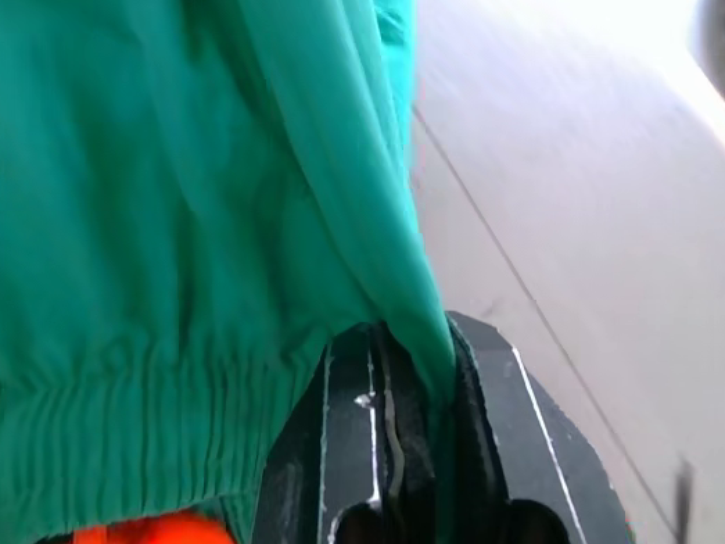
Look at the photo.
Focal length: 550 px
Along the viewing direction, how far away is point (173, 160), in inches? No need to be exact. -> 4 inches
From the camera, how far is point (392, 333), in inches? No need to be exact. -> 3 inches
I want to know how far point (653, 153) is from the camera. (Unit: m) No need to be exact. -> 0.26 meters
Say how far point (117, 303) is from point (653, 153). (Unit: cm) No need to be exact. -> 25 centimeters
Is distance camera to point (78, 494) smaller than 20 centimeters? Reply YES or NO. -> YES
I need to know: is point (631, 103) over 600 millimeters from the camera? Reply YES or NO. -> NO
